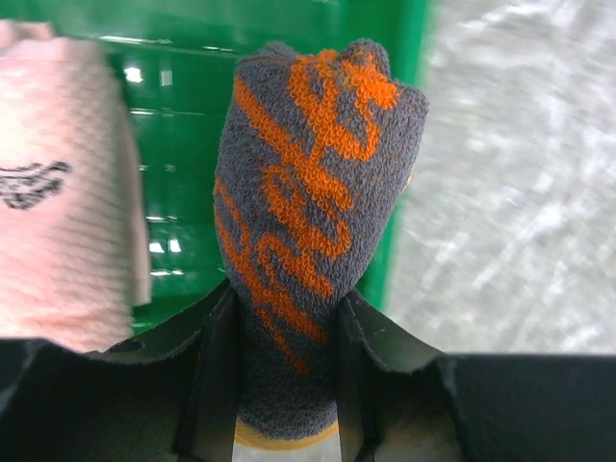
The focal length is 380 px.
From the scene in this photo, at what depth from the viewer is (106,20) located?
0.520 feet

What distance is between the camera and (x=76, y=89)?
0.398 ft

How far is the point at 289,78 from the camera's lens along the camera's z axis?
0.087 m

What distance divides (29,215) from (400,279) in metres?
0.210

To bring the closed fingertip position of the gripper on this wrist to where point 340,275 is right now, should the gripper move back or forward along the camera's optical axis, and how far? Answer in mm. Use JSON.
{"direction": "back", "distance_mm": 46}

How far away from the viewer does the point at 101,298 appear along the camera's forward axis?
150 mm

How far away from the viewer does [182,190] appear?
0.629 feet

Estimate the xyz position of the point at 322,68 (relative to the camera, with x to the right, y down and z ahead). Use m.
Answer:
(0.004, -0.038, 0.086)

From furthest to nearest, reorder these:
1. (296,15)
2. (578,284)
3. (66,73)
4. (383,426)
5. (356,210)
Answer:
(578,284), (296,15), (66,73), (356,210), (383,426)

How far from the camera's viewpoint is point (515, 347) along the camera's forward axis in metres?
0.322

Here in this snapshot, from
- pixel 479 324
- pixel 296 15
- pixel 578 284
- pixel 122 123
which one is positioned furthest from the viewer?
pixel 578 284

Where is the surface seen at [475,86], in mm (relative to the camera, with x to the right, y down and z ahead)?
(102, -88, 224)

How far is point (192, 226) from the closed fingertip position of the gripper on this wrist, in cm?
7.7

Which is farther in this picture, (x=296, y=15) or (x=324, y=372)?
(x=296, y=15)

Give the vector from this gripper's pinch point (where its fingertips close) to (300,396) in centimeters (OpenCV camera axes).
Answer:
(0.4, 3.2, -3.5)

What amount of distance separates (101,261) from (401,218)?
0.171 meters

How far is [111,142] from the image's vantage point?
0.441 feet

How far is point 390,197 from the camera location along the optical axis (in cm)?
9.9

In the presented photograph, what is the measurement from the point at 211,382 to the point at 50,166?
9.3 centimetres

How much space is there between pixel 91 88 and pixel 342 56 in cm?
8.5

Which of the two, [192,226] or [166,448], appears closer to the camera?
[166,448]

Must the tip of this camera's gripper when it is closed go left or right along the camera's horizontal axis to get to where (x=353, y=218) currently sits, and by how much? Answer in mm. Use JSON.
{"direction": "right", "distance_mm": 18}

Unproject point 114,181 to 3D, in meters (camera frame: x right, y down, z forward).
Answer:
(-0.072, -0.020, 0.141)

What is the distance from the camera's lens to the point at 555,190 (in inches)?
10.75

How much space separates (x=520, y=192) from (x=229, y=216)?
0.236m

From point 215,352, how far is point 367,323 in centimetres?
3.7

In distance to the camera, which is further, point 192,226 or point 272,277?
point 192,226
